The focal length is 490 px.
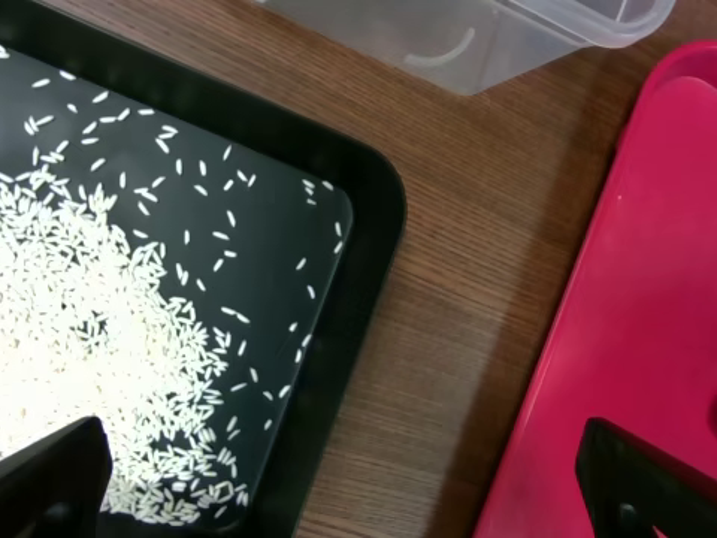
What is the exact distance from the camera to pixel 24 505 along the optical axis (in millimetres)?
70

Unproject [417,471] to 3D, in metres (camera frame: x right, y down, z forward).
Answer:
(0.029, 0.101, 0.241)

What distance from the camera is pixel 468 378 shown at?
0.245 m

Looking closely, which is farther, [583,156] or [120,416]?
[583,156]

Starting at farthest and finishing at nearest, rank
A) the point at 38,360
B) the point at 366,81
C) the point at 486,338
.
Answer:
the point at 486,338 → the point at 366,81 → the point at 38,360

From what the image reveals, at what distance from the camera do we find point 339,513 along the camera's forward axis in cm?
23.1

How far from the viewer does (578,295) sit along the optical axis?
0.847ft

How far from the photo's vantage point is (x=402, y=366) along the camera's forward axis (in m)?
0.235

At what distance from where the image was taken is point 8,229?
0.601 ft

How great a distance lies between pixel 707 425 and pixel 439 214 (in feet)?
0.690

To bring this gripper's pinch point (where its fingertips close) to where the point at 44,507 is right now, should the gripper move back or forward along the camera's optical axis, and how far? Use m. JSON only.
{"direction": "back", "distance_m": 0.020}

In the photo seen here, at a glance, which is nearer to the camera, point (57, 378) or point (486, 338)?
point (57, 378)

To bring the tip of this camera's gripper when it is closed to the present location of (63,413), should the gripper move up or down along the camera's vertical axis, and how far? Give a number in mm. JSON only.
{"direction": "down", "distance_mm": 24}

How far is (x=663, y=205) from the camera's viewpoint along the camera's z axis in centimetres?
26.9

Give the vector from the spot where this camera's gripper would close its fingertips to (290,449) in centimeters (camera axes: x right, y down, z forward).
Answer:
(-2.6, 4.2, 11.0)

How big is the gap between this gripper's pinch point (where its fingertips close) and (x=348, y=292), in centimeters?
11.6

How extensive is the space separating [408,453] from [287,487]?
0.069m

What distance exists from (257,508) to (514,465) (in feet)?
0.437

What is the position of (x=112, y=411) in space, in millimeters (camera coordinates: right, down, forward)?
(-101, 59, 196)

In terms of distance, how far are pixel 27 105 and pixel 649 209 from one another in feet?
0.986

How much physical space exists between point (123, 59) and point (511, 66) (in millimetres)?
144

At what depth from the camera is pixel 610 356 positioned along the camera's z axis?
26.6 centimetres

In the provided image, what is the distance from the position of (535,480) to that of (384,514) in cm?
8.4

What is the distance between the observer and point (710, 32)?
27.4cm

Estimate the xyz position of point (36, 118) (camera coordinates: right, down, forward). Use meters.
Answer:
(-0.125, -0.058, 0.184)

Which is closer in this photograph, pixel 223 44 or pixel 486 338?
pixel 223 44

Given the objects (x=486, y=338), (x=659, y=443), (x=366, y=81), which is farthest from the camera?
(x=659, y=443)
